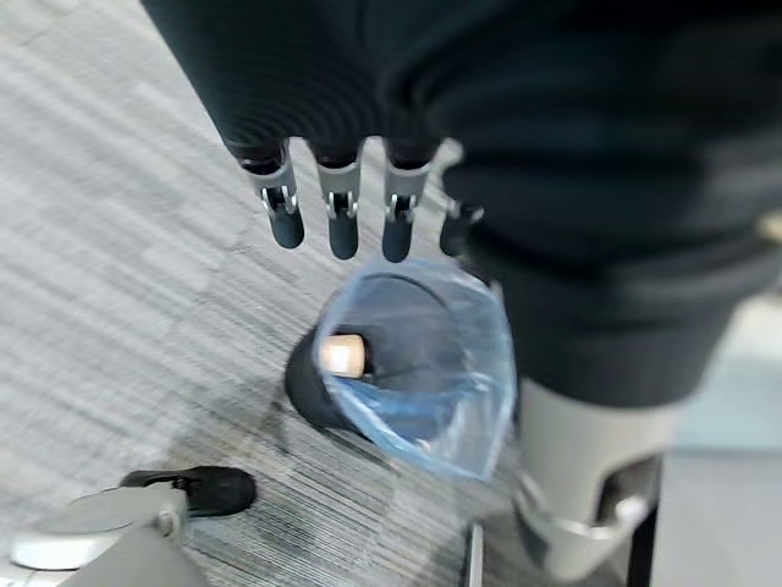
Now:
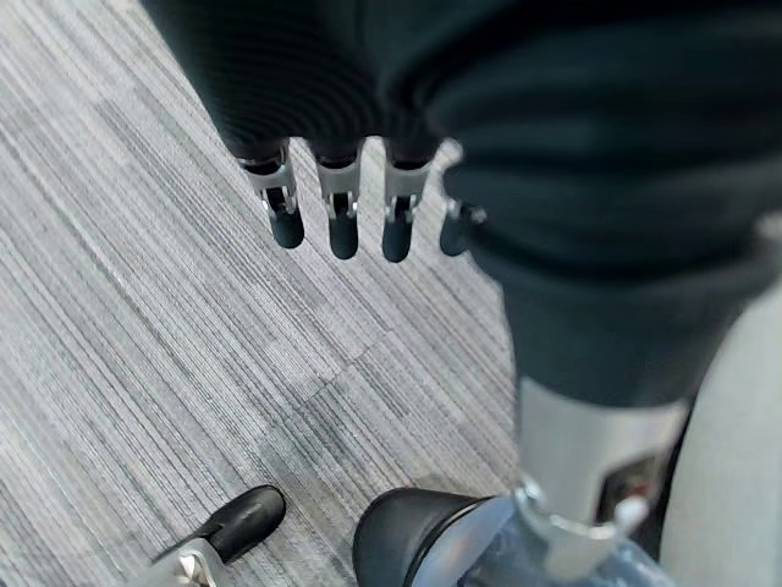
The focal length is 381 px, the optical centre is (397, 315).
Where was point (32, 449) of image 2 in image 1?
out of view
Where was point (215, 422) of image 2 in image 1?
[124, 336]
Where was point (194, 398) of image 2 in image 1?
[92, 319]
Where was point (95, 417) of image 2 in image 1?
out of view
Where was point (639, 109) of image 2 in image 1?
on the gripper
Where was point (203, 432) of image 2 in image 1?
[115, 347]
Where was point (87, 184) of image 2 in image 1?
out of view
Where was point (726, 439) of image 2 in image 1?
hidden
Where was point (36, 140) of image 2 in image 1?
out of view
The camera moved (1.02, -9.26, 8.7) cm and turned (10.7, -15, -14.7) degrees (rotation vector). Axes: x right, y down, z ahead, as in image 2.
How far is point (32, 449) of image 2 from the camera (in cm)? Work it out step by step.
Same point in image 1: out of view, so can't triangulate
Depth by eye: about 49.2 cm
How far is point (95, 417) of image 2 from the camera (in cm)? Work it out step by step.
Same point in image 1: out of view, so can't triangulate
Depth by eye: about 51.5 cm
